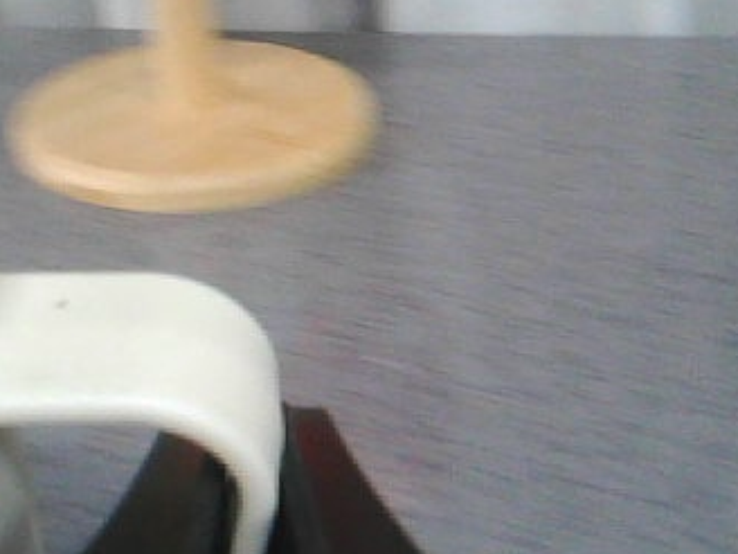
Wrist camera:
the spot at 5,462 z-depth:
4 inches
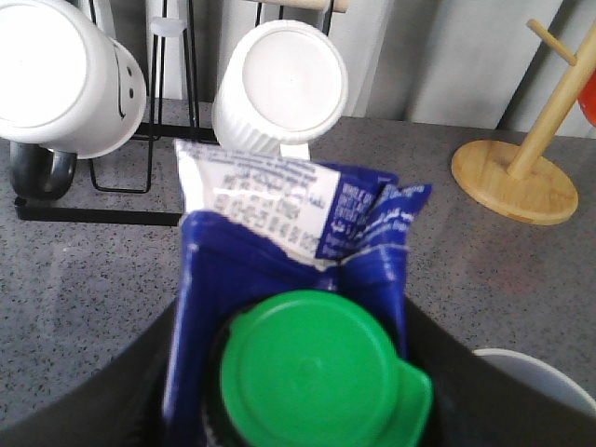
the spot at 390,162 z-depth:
19 inches
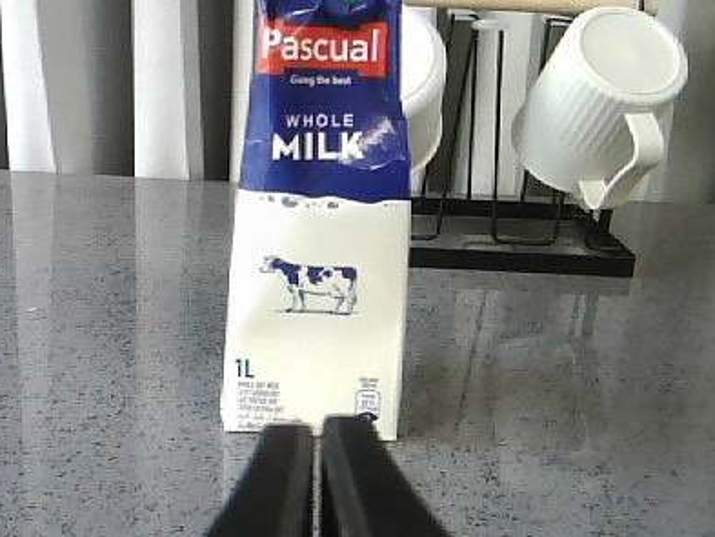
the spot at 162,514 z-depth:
13 inches
